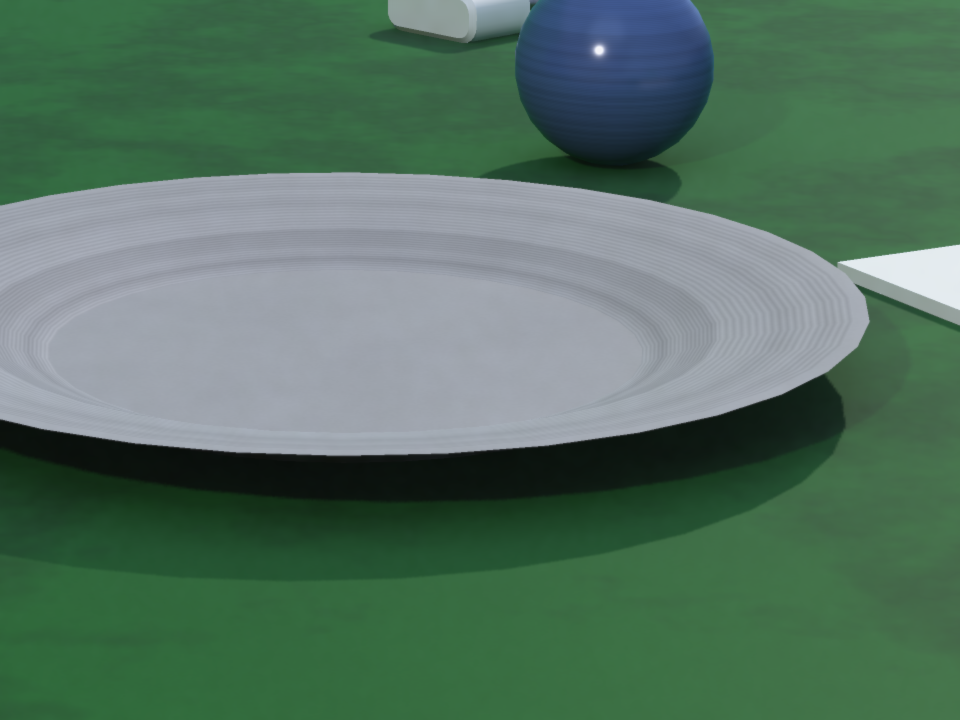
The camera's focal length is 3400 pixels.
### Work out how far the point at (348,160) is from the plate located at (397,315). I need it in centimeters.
16.1

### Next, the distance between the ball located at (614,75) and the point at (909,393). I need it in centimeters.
18.4

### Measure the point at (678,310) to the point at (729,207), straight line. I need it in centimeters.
12.4

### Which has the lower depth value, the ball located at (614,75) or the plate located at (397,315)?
plate

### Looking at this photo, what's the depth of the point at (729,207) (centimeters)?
83.2

